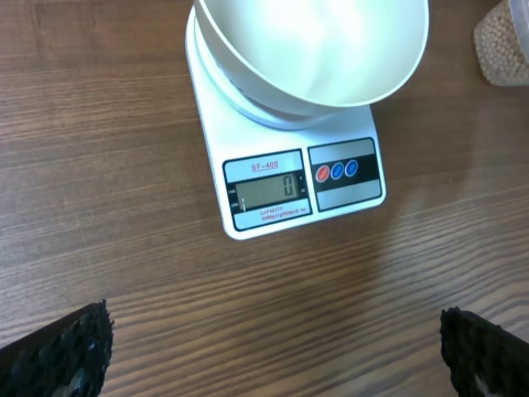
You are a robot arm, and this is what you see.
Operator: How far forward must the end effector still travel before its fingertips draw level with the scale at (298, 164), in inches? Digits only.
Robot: 8.1
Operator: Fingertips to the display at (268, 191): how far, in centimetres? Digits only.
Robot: 19.3
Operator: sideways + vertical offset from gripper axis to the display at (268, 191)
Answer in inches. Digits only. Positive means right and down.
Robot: -0.5, 1.8
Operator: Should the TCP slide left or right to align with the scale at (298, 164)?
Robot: right
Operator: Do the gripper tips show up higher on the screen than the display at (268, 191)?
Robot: no
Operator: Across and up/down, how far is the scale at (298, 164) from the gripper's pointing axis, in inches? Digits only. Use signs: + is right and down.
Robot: 0.4, 1.2
